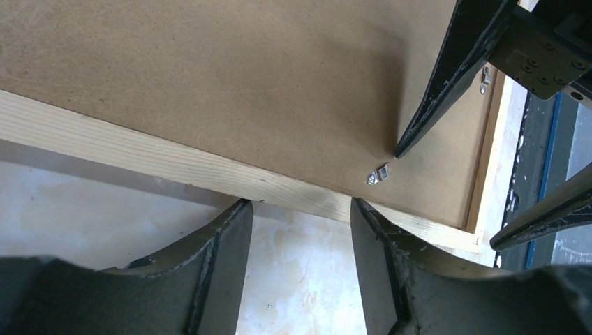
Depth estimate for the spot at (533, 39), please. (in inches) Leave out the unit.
5.5
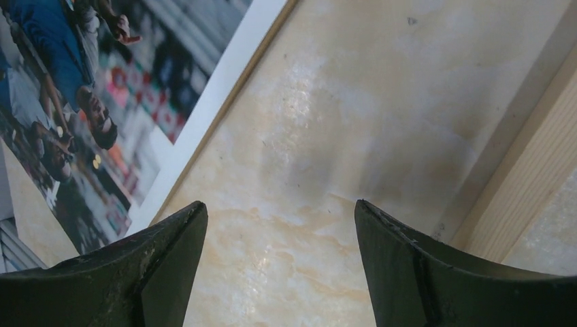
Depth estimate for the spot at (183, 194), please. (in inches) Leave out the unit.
8.8
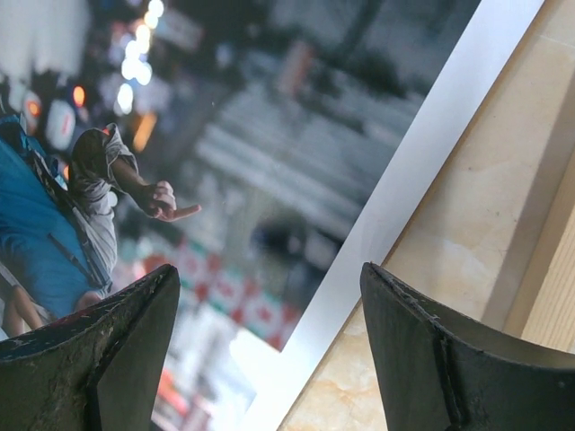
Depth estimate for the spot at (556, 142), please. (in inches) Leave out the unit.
5.2
